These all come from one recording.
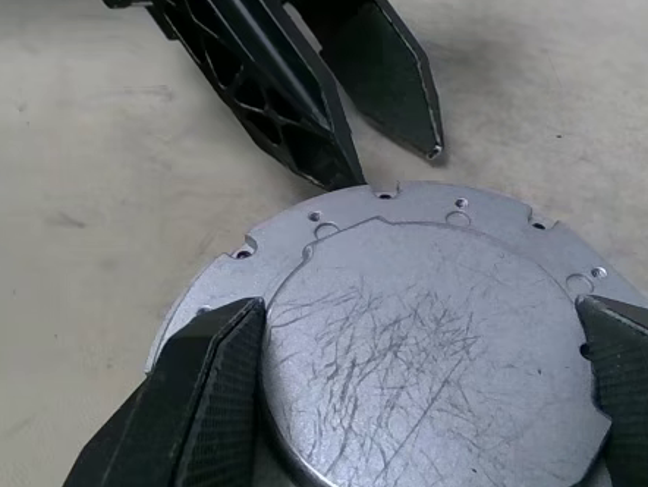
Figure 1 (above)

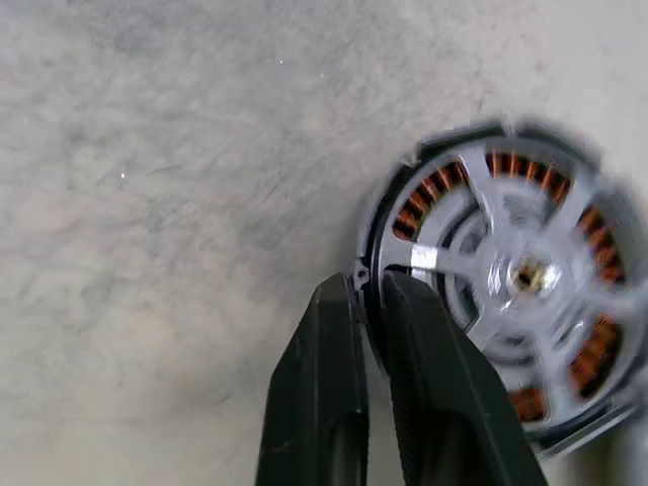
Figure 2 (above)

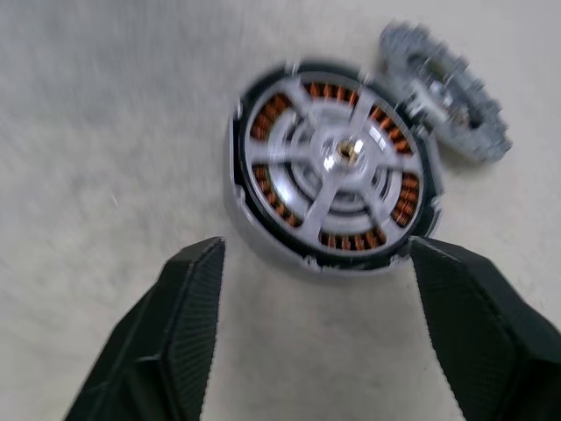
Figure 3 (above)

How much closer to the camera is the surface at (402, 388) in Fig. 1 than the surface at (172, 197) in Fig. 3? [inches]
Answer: 1.7 inches
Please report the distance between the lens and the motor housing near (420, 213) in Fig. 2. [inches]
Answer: 4.0 inches
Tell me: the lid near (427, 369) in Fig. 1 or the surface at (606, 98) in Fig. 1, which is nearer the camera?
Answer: the lid near (427, 369) in Fig. 1
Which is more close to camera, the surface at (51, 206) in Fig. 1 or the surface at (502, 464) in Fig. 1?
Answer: the surface at (502, 464) in Fig. 1
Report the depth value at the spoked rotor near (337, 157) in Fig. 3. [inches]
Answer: 5.4 inches
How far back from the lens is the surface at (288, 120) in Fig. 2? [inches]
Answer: 4.5 inches
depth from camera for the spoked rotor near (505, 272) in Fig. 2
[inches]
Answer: 3.9 inches
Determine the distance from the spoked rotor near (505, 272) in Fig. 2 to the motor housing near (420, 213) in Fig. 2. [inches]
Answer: 1.0 inches
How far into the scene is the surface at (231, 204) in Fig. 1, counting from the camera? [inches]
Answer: 6.1 inches
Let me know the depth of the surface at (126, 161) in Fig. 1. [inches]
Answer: 6.4 inches
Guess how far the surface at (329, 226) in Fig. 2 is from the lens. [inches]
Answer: 4.5 inches
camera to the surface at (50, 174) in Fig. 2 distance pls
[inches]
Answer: 3.7 inches
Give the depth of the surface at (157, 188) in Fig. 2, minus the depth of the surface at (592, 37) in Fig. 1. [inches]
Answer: -4.2 inches
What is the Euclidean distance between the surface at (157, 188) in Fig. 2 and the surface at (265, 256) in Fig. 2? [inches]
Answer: 1.3 inches
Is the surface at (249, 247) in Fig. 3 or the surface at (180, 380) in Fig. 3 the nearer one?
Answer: the surface at (180, 380) in Fig. 3
